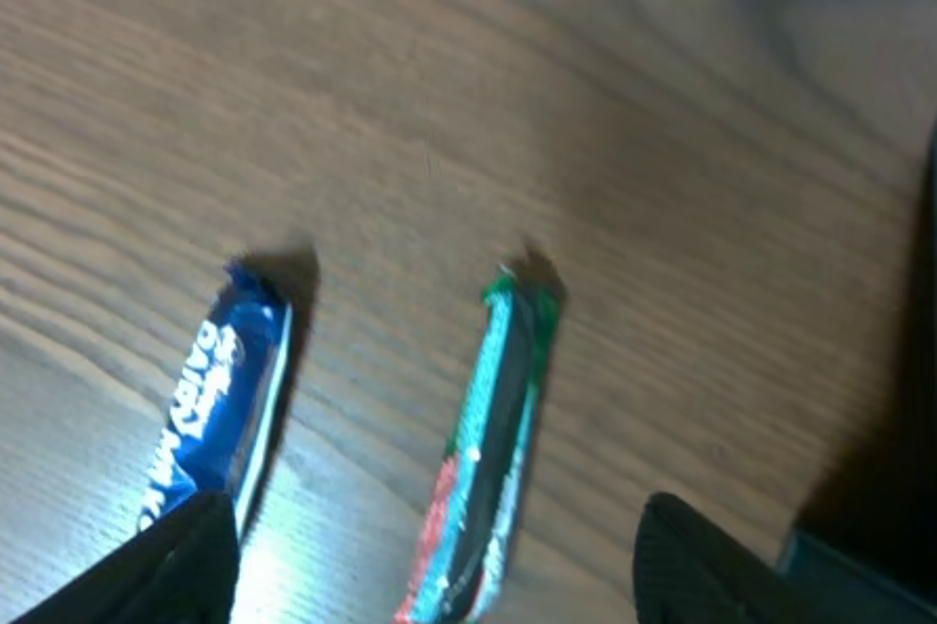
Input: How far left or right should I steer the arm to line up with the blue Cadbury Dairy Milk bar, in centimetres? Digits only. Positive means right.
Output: -7.6
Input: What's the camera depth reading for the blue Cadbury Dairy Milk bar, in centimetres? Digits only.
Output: 24.6
